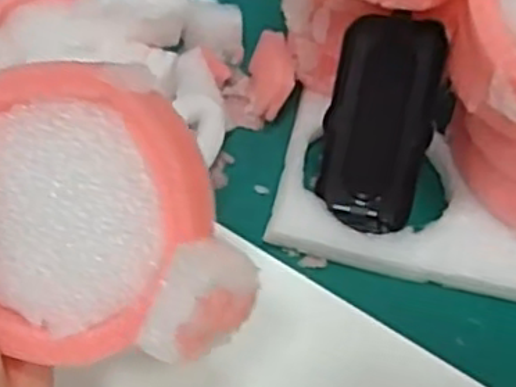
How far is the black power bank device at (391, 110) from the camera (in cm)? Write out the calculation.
Edges: (411, 15), (359, 232)
Physical span ~ 11.7 cm
Span in the image = sqrt((411 - 359)**2 + (232 - 15)**2) = 223 px
Focal length ~ 810 px
Depth = focal length * physical span / span in the image = 810 * 11.7 / 223 = 42.5 cm
